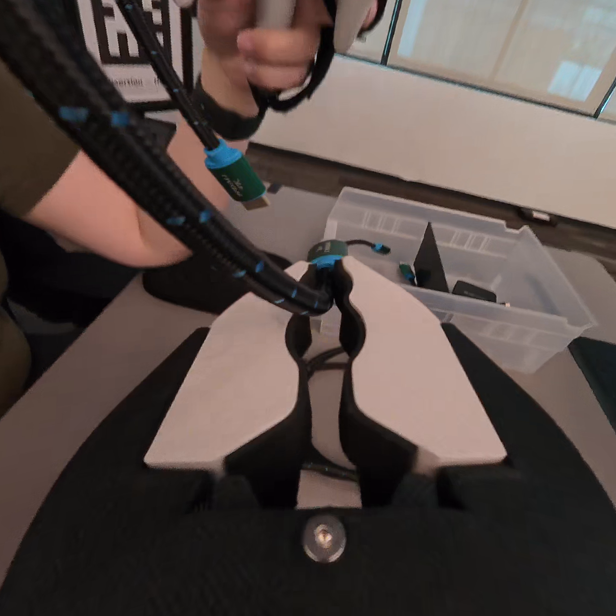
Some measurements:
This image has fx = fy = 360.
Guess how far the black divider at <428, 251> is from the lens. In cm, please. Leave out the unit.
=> 49.1
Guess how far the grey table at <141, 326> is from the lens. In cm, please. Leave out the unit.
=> 40.3
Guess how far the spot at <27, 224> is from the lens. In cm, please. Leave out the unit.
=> 58.5
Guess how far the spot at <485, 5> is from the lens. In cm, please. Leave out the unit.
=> 209.6
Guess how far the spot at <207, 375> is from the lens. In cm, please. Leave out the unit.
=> 8.4
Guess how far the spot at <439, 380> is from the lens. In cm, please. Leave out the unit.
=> 7.9
